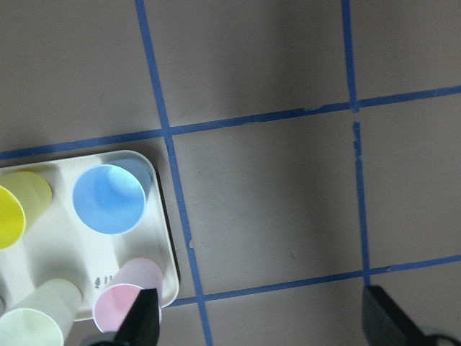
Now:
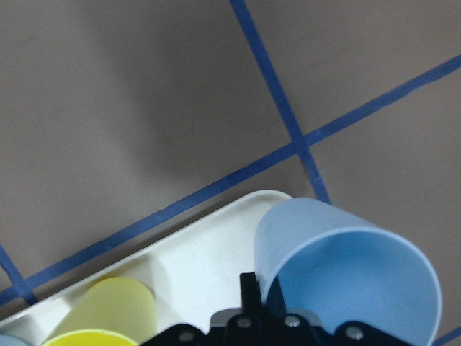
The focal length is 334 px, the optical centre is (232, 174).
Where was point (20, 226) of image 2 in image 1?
[33, 122]
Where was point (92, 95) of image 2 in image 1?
[94, 50]
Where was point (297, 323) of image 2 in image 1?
on the gripper
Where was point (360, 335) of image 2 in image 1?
on the gripper
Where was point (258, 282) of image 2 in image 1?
on the gripper
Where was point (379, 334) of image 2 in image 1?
on the gripper
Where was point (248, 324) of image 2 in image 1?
on the gripper
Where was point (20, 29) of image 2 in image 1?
out of view
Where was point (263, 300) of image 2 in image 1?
on the gripper
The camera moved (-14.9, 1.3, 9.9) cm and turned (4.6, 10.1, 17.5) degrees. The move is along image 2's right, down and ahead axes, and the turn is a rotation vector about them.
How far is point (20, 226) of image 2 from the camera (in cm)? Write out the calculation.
Match in image 1: (33, 122)
Lens distortion: small
Without the rotation = (33, 122) rotated by (-4.6, -10.1, -17.5) degrees = (-59, 224)
Parallax in x = -59 - 20 = -79 px
Pixels from centre = -59 - 232 = -291 px
Depth = (focal length * move right - pixels from centre * move ahead) / parallax = (334 * (-14.9) - (-291) * 9.9) / (-79) = (-4976.6 - (-2880.9)) / (-79) = -2095.7 / (-79) = 26.5 cm
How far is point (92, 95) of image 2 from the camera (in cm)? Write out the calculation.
Match in image 1: (94, 50)
Lens distortion: small
Without the rotation = (94, 50) rotated by (-4.6, -10.1, -17.5) degrees = (-7, 128)
Parallax in x = -7 - 92 = -99 px
Pixels from centre = -7 - 232 = -239 px
Depth = (focal length * move right - pixels from centre * move ahead) / parallax = (334 * (-14.9) - (-239) * 9.9) / (-99) = (-4976.6 - (-2366.1)) / (-99) = -2610.5 / (-99) = 26.4 cm
